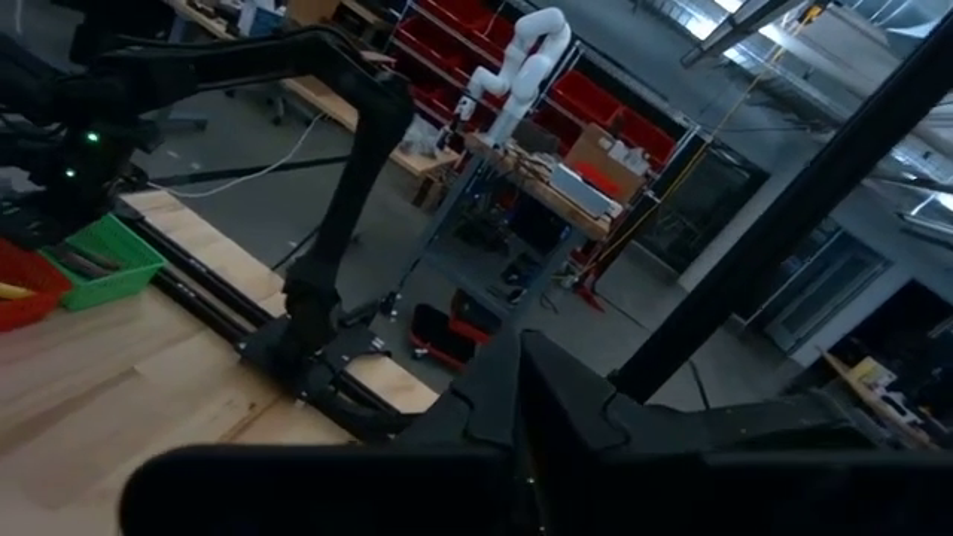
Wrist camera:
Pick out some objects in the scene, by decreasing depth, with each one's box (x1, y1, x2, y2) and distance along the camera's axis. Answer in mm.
wooden table: [822, 351, 940, 450]; 4488 mm
red plastic bin: [396, 16, 471, 82]; 4175 mm
red plastic bin: [466, 15, 515, 64]; 4128 mm
red plastic bin: [551, 70, 621, 127]; 3939 mm
red storage rack: [613, 107, 676, 171]; 3773 mm
cardboard box: [564, 124, 646, 205]; 2655 mm
wooden table: [465, 134, 612, 241]; 2127 mm
green plastic bin: [43, 214, 165, 311]; 644 mm
wooden table: [0, 192, 436, 536]; 499 mm

